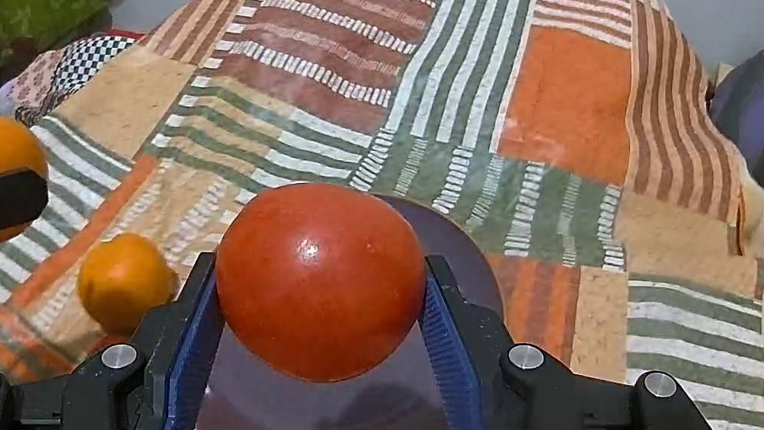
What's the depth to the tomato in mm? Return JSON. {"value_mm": 91}
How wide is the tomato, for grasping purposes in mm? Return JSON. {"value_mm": 47}
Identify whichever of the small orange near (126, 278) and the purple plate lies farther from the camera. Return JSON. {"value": "small orange"}
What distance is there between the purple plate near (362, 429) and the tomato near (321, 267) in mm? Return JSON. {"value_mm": 169}
